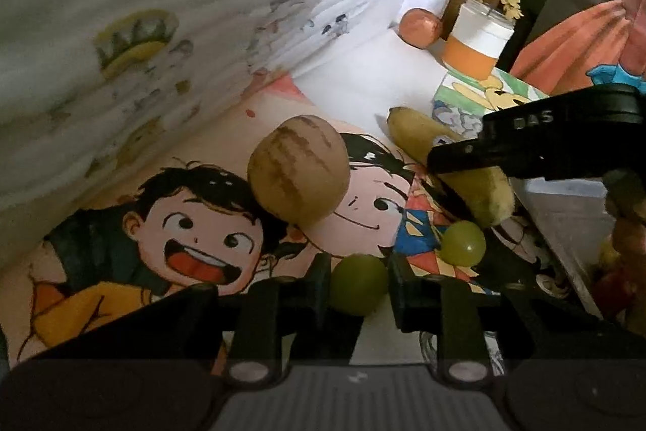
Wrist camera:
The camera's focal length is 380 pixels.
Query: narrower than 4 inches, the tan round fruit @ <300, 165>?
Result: yes
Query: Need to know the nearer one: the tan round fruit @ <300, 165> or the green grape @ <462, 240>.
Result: the tan round fruit
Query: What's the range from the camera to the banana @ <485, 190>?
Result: 8.6 inches
